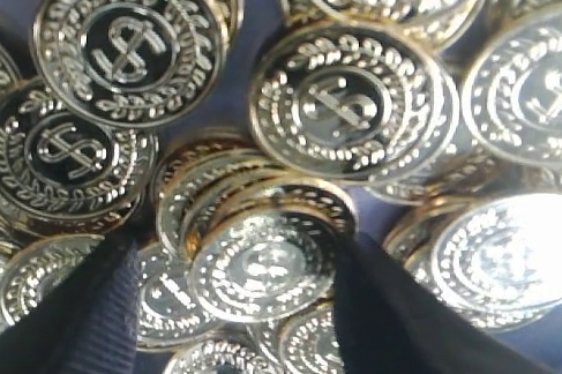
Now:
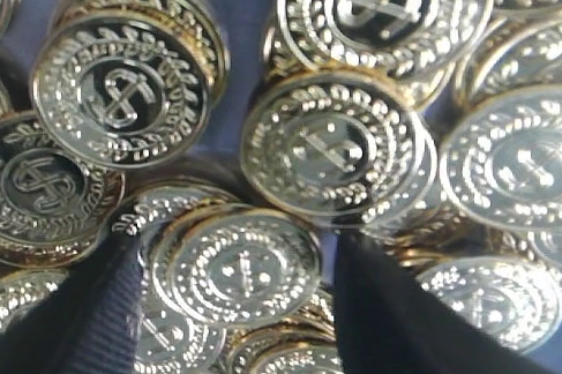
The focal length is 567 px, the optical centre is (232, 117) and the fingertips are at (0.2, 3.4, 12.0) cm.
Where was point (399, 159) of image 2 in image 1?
[417, 112]
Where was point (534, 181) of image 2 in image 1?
out of view
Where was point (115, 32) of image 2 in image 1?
out of view
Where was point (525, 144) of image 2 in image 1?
[553, 70]
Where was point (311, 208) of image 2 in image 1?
[326, 171]
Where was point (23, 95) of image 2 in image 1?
[24, 57]
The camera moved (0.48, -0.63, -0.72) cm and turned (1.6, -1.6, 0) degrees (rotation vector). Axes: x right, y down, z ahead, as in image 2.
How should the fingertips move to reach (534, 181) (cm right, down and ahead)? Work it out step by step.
Same point in image 1: out of view, so can't triangulate
Estimated depth ≈ 10.6 cm
Right of the camera = (x - centre x) × depth / focal length = (534 - 232) × 10.6 / 567 = 5.6 cm
Down from the camera = (y - centre y) × depth / focal length = (181 - 117) × 10.6 / 567 = 1.2 cm
From the fingertips = (right, down, depth) - fingertips = (5.6, 1.2, 10.6) - (0.2, 3.4, 12.0) = (5.4, -2.2, -1.4) cm
Would the fingertips close on that exact spot? no
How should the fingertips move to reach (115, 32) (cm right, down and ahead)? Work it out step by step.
Same point in image 1: out of view, so can't triangulate
Estimated depth ≈ 10.0 cm
Right of the camera = (x - centre x) × depth / focal length = (115 - 232) × 10.0 / 567 = -2.1 cm
Down from the camera = (y - centre y) × depth / focal length = (32 - 117) × 10.0 / 567 = -1.5 cm
From the fingertips = (right, down, depth) - fingertips = (-2.1, -1.5, 10.0) - (0.2, 3.4, 12.0) = (-2.3, -4.9, -2.0) cm
Would the fingertips close on that exact spot? no
